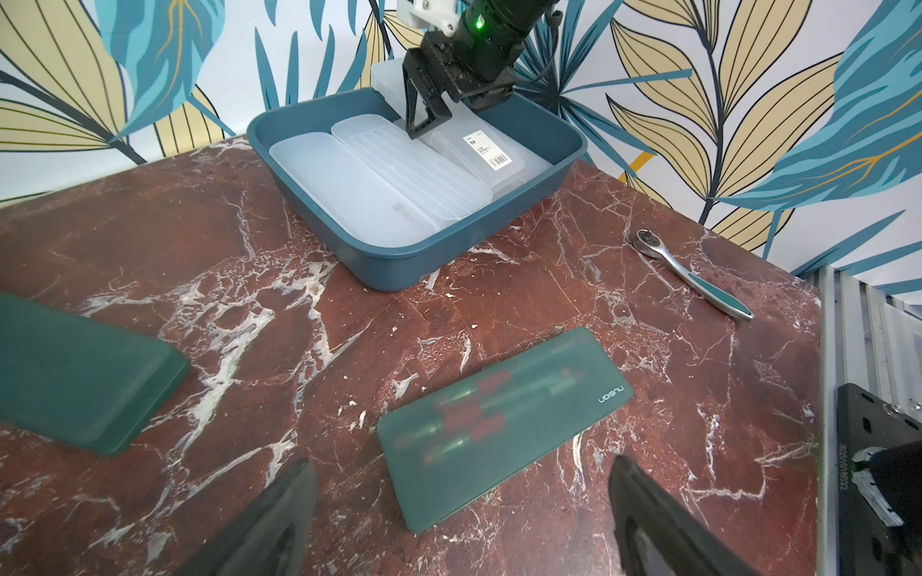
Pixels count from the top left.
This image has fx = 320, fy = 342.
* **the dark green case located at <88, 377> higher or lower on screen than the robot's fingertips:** higher
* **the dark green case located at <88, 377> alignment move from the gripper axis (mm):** left: 246 / down: 58
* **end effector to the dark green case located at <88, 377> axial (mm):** 102
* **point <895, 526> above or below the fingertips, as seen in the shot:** below
